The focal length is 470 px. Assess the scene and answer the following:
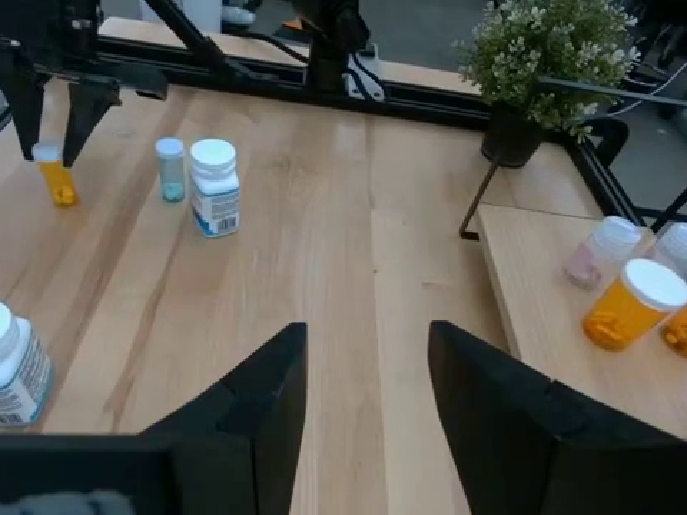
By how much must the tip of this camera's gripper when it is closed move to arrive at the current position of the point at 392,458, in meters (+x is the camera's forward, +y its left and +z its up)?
(0.221, -0.029, -0.125)

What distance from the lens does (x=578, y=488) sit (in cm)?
5.4

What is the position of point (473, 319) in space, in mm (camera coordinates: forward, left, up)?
(432, -119, -57)

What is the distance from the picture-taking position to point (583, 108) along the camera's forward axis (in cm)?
51.1

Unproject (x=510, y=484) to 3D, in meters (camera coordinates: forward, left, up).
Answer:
(0.070, -0.025, -0.034)

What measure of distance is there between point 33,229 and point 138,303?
0.445 ft

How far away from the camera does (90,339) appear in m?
0.347

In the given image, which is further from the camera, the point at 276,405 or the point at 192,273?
the point at 192,273

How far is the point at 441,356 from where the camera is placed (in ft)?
0.318

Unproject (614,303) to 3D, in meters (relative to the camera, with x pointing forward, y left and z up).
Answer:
(0.357, -0.205, -0.035)

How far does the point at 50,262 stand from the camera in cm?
38.8

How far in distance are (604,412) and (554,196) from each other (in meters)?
0.591

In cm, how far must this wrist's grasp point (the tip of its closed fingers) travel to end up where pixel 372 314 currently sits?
30.9

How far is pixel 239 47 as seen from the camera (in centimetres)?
70.3

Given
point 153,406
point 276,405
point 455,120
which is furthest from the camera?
point 455,120

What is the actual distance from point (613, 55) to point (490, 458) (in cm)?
53.7

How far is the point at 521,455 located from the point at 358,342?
12.97 inches

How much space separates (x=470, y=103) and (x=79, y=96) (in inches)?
20.46

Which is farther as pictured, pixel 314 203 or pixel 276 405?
pixel 314 203

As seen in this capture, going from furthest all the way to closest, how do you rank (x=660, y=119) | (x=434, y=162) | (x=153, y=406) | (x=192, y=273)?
1. (x=660, y=119)
2. (x=434, y=162)
3. (x=192, y=273)
4. (x=153, y=406)

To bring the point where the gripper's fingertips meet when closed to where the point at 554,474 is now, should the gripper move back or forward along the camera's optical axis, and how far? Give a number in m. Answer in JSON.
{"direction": "back", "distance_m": 0.050}

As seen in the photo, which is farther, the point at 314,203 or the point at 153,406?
the point at 314,203

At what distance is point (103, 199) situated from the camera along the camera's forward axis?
452 millimetres

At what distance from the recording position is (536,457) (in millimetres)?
63

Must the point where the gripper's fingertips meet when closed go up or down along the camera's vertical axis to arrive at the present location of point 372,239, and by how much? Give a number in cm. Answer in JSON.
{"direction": "up", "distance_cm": 3.7}

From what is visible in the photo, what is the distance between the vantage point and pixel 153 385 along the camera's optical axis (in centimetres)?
33.2

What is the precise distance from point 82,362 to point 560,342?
0.369 meters
